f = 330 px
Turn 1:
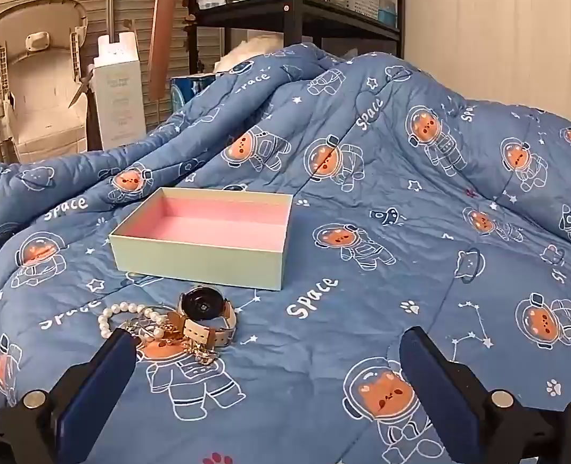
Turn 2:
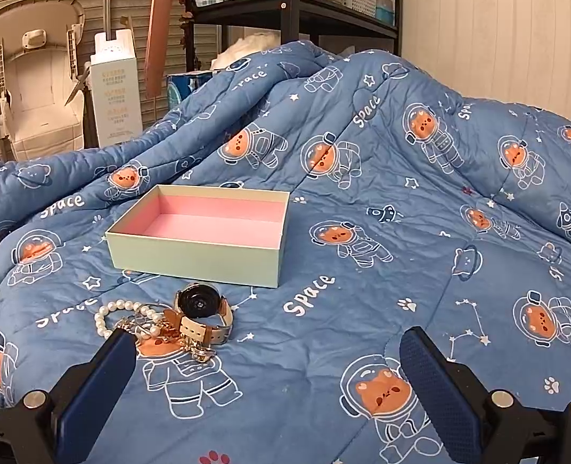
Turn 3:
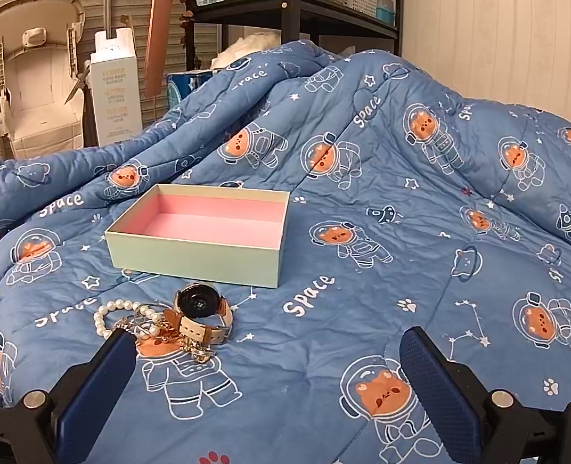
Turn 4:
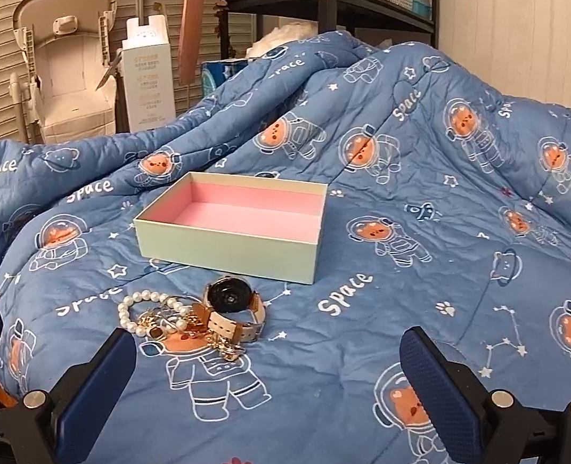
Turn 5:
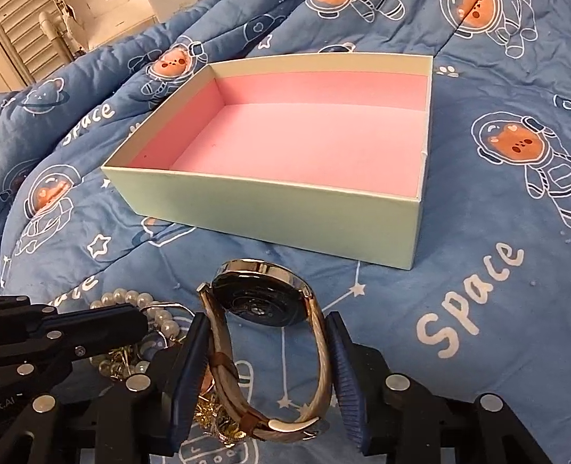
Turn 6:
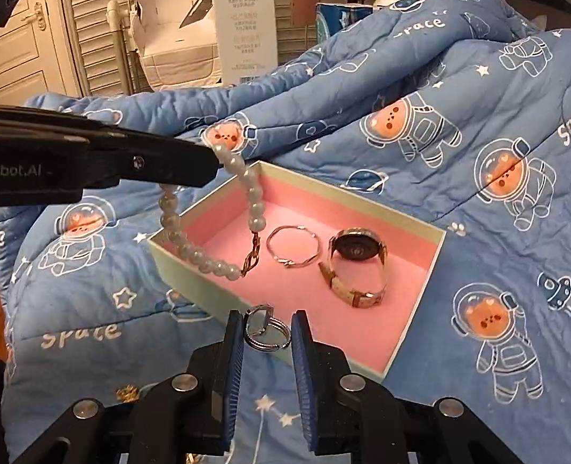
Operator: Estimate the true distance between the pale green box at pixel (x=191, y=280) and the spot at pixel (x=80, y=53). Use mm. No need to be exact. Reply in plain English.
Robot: roughly 1453 mm
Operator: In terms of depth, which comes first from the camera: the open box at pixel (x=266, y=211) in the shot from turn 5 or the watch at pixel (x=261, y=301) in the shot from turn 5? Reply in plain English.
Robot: The watch sits closer.
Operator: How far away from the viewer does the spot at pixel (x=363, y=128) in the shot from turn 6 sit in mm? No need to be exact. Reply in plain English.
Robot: 353 mm.
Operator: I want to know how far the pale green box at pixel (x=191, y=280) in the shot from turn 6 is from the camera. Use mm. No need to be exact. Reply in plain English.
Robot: Roughly 229 mm.
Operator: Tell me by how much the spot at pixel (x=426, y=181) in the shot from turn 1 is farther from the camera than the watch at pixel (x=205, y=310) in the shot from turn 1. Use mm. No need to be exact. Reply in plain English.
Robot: That's about 240 mm.
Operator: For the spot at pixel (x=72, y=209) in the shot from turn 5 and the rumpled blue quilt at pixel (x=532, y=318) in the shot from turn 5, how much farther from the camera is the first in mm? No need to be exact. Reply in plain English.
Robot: My estimate is 129 mm.
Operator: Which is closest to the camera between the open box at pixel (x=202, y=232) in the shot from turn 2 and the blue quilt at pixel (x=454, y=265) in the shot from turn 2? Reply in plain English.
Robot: The blue quilt.
